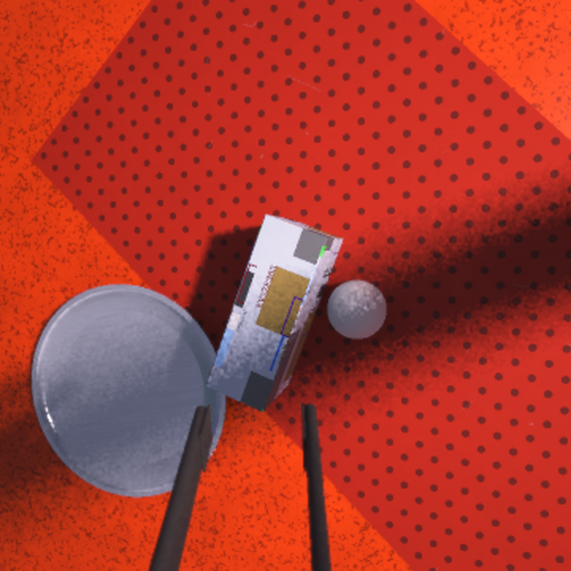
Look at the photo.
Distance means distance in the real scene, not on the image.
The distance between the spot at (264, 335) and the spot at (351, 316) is 62 millimeters.
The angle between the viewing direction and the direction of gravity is 15°.
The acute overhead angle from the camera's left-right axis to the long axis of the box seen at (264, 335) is 70°.
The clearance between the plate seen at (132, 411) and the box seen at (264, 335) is 11 millimeters.
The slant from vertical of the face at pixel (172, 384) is 90°.
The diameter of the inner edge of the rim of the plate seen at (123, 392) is 174 millimeters.
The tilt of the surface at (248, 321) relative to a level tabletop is 0°.
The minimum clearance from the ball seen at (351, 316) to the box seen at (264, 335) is 9 millimeters.
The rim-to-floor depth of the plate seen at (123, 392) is 12 millimeters.
